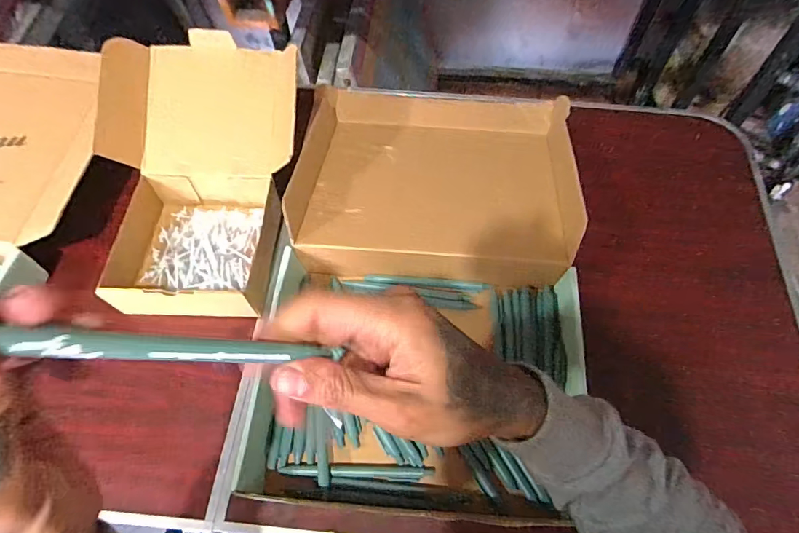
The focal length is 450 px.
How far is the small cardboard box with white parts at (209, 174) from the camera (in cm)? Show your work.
Edges: (225, 32), (169, 316)
True size: about 33.2 cm
Size in pixels = sqrt((225 - 169)^2 + (316 - 32)^2) = 289 px
Depth = focal length * true size / size in pixels = 450 * 33.2 / 289 = 51.7 cm
